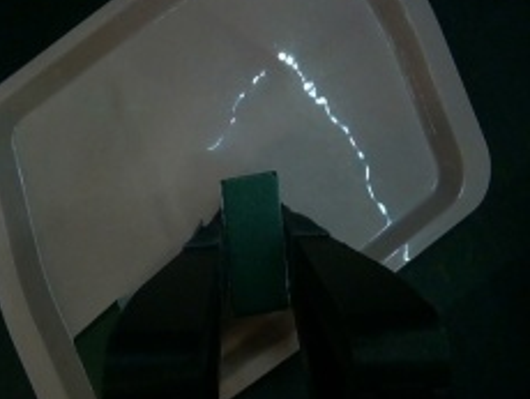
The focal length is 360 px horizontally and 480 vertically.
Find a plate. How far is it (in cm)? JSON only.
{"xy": [148, 100], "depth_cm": 17.7}
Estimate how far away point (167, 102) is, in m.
0.18
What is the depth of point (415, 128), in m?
0.17
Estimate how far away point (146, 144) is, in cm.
17.4
